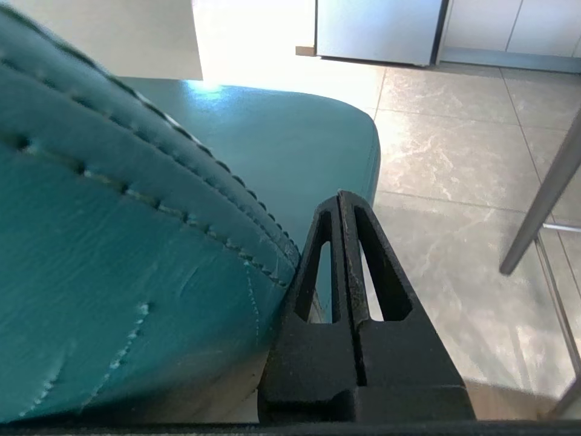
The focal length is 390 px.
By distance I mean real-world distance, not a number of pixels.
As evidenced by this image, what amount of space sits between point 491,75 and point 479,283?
1501 mm

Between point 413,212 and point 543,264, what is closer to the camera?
point 543,264

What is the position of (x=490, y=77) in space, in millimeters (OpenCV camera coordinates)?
(1064, -747, 2019)

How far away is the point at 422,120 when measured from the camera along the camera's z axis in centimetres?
166.8

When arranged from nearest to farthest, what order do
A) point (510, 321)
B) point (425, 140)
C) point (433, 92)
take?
point (510, 321) → point (425, 140) → point (433, 92)

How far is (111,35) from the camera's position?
78.9cm

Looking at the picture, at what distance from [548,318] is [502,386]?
0.243m

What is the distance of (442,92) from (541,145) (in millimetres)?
553

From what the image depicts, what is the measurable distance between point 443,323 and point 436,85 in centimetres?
143.3

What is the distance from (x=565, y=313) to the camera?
3.006 ft

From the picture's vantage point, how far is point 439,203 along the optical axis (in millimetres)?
1251

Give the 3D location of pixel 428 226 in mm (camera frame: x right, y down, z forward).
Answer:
(422, 26, 1168)

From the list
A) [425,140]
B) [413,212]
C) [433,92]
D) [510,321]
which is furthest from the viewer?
[433,92]

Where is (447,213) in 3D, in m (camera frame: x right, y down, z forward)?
(0.499, -0.015, 1.215)

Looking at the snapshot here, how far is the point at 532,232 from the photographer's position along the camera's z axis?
0.910 metres

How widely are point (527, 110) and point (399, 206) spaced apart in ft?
3.261

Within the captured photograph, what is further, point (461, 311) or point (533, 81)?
point (533, 81)

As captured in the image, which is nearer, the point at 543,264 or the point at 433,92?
the point at 543,264

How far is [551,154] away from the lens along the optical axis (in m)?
1.462

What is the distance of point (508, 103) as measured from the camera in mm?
1787

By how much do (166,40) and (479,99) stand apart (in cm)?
148.7

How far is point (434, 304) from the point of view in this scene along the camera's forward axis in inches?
37.61

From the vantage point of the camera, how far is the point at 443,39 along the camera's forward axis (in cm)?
201.0
